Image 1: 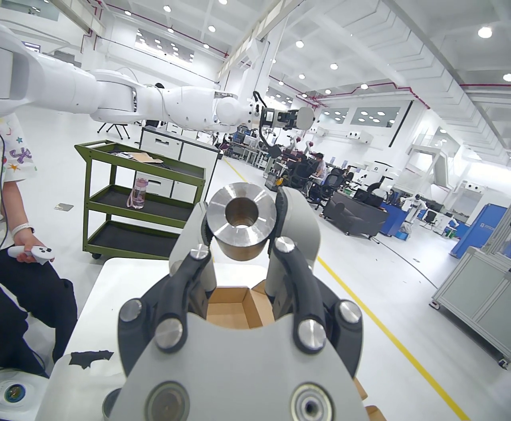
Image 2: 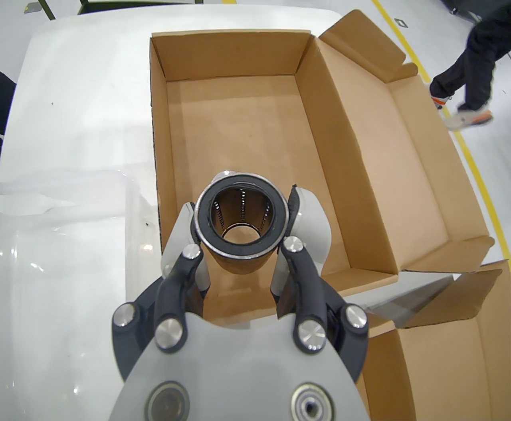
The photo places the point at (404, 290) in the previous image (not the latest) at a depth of 2.1 m.
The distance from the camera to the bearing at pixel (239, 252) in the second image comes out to 0.1 m.
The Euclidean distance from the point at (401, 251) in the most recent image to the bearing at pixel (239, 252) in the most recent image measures 0.2 m.
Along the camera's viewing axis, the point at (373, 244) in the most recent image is 0.2 m out.
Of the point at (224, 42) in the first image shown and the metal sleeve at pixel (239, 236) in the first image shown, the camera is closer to the metal sleeve at pixel (239, 236) in the first image shown.
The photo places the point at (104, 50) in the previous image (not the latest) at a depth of 5.5 m.
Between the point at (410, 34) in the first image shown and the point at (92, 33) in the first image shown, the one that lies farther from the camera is the point at (92, 33) in the first image shown.
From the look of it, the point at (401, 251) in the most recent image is 0.2 m from the camera.
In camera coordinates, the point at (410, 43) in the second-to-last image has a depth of 2.5 m.
